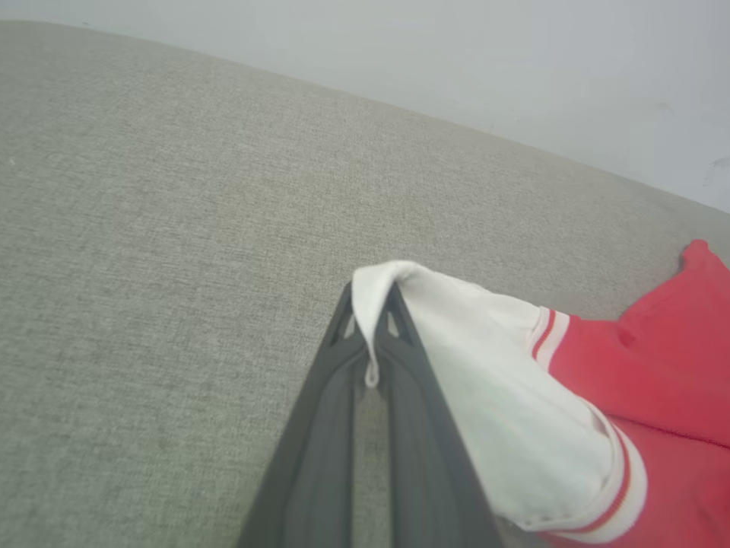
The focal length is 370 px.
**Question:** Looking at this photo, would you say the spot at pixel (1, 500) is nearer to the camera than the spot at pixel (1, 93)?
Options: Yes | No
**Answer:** Yes

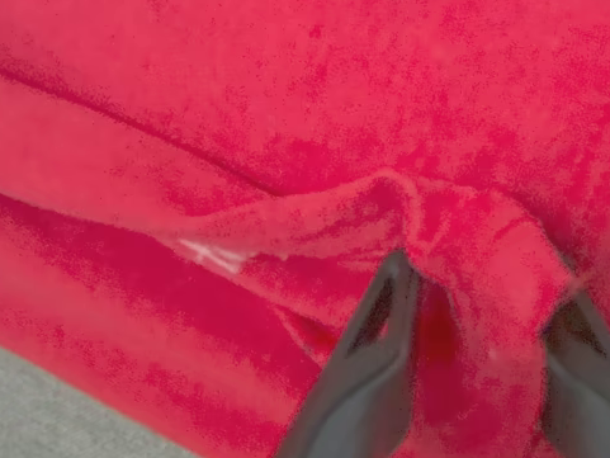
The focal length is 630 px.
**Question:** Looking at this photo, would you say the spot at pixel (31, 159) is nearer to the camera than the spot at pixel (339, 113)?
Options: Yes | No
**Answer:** No

